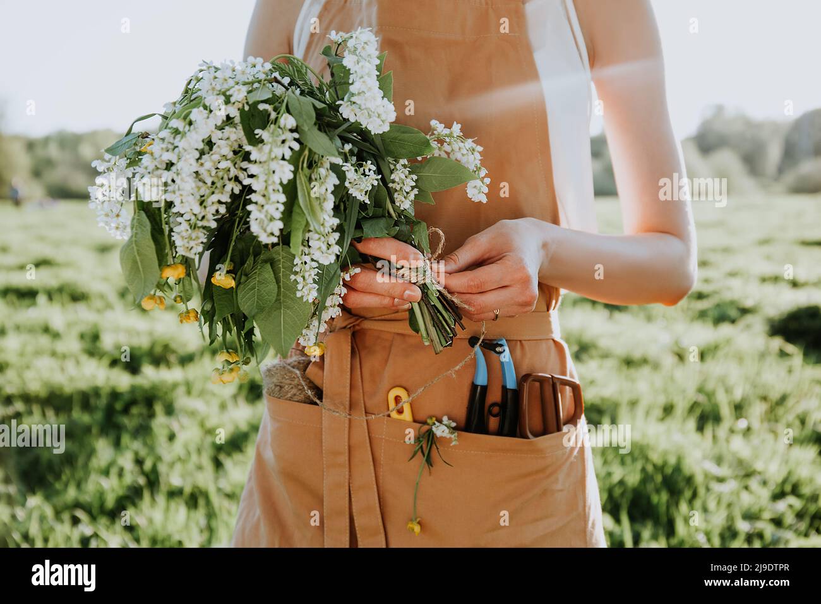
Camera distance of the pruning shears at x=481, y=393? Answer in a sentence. The range from the camera to the pruning shears at x=481, y=393 is 0.996 metres.
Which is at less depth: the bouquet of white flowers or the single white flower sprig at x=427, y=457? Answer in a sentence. Comparing the bouquet of white flowers with the single white flower sprig at x=427, y=457, the nearer to the camera is the bouquet of white flowers.
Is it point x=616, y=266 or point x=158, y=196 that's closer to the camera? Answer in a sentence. In the comparison between point x=616, y=266 and point x=158, y=196, the closer to the camera is point x=158, y=196.
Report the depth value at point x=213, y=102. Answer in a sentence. The depth at point x=213, y=102 is 0.807 metres.
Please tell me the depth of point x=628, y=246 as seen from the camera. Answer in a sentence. Point x=628, y=246 appears at a camera distance of 1.039 metres.
